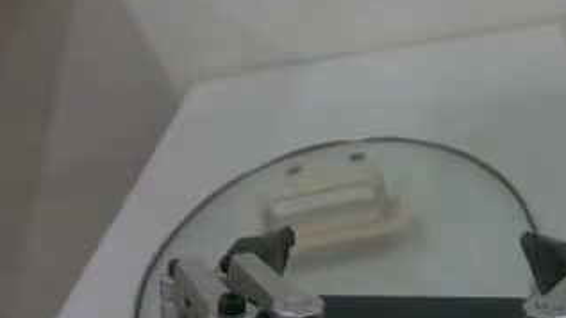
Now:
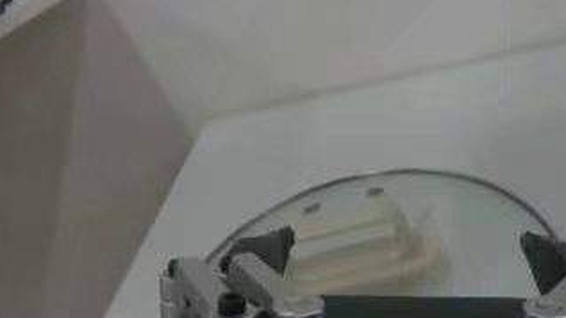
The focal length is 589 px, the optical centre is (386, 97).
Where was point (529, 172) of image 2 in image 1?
[506, 145]
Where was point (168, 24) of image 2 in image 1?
out of view
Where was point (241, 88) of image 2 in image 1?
[230, 50]
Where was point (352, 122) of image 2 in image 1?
[338, 89]
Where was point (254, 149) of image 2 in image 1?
[240, 111]
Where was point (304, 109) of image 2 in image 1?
[291, 75]
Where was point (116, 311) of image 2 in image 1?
[101, 259]
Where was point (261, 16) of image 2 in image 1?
out of view
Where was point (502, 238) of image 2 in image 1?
[476, 206]
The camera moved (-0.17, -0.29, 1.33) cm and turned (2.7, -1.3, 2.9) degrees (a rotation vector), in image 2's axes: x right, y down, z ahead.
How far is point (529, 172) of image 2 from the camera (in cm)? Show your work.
Same point in image 1: (506, 145)
Lens distortion: small
Without the rotation = (506, 145) rotated by (-2.7, 1.3, -2.9) degrees = (524, 167)
Disparity in x = 524 - 529 = -5 px, too small to triangulate
Depth by eye ≈ 47.9 cm
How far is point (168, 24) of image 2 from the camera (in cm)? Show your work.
Same point in image 1: out of view, so can't triangulate
Depth by eye ≈ 66.3 cm
